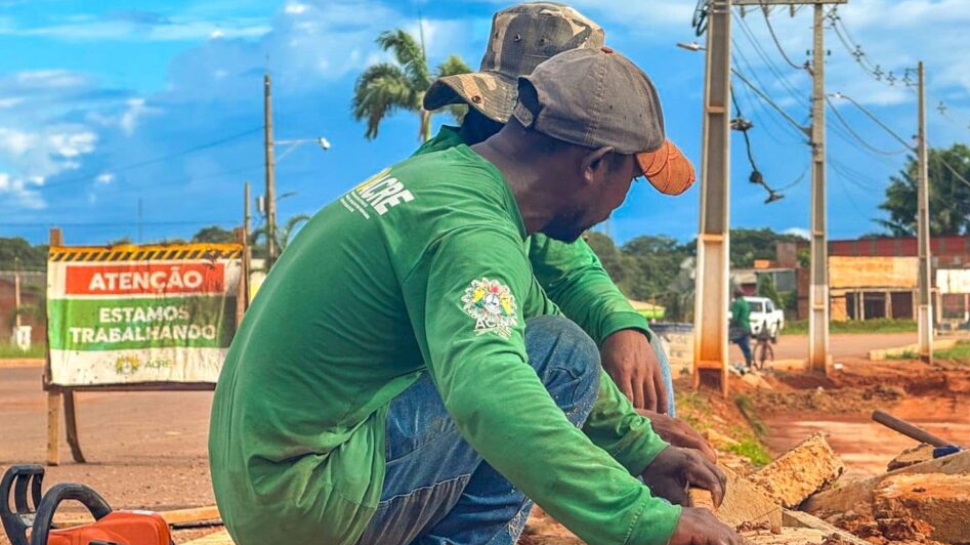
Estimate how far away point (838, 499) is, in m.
5.250
